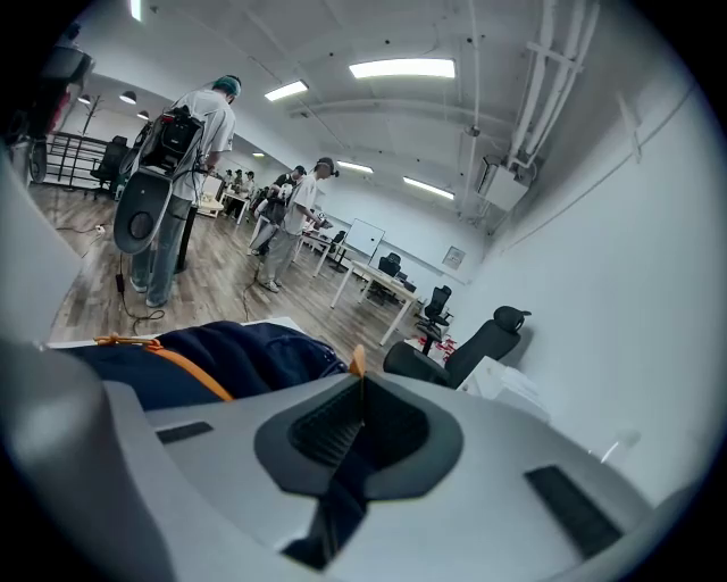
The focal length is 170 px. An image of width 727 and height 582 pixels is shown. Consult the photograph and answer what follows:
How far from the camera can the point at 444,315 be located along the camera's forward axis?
397.4 cm

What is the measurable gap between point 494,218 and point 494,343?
3.934 metres

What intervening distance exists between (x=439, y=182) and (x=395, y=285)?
3211 mm

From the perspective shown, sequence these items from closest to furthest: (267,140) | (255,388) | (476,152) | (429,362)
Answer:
1. (255,388)
2. (429,362)
3. (476,152)
4. (267,140)

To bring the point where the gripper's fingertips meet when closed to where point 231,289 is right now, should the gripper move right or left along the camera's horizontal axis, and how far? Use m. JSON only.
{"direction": "left", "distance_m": 1.396}

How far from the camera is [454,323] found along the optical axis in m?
3.239

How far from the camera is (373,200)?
5073mm

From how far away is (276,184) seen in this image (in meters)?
2.525

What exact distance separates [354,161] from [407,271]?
3693mm

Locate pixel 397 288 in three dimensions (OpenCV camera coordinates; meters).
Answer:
(0.420, -0.002, 2.091)

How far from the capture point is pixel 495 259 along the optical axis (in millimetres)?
2647

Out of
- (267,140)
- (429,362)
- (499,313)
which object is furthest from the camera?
(267,140)

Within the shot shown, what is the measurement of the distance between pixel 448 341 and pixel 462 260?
3198 mm

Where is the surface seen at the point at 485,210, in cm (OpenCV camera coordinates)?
(273.6, -173.0, 315.2)

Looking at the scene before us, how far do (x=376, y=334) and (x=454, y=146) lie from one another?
3532 mm

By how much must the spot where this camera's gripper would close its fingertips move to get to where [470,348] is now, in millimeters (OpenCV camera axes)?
(778, 378, 964)

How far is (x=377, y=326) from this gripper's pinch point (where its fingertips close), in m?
2.695

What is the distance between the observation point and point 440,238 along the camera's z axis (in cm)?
445.6

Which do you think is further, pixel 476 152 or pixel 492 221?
pixel 492 221

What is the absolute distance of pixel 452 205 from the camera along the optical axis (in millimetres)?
3995

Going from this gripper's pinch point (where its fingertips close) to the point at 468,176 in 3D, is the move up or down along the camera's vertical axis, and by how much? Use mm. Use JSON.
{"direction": "up", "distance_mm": 1941}

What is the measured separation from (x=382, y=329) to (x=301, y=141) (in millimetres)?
5608

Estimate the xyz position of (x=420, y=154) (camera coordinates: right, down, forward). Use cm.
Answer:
(124.8, -290.3, 303.6)

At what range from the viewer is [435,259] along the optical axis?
4.570m

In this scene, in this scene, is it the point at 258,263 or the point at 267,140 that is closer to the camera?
the point at 258,263

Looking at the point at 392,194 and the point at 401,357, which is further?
the point at 392,194

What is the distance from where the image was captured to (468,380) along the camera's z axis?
0.685 m
